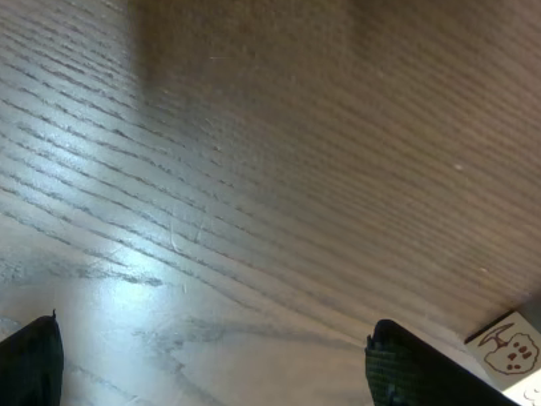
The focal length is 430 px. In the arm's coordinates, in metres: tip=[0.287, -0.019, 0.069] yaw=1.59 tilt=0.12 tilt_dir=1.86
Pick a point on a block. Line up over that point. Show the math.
Block: pixel (529, 372)
Spot straight below the gripper: (190, 189)
Offset right in the image: about 0.147 m
Offset up in the image: about -0.081 m
Image right, in the arm's axes = (cos(yaw), sin(yaw)) = (cos(1.59), sin(1.59)) = (-0.019, 1.000)
Image up, in the arm's axes = (-sin(yaw), cos(yaw)) = (-1.000, -0.019)
Move = offset right * image right + offset up * image up = 0.147 * (-0.019, 1.000) + (-0.081) * (-1.000, -0.019) = (0.078, 0.149) m
Target = tip + move = (0.287, -0.019) + (0.078, 0.149) = (0.365, 0.130) m
Distance to move = sqrt(0.078^2 + 0.149^2) = 0.168 m
Lined up already (within 0.02 m)? 0.168 >= 0.02, so no
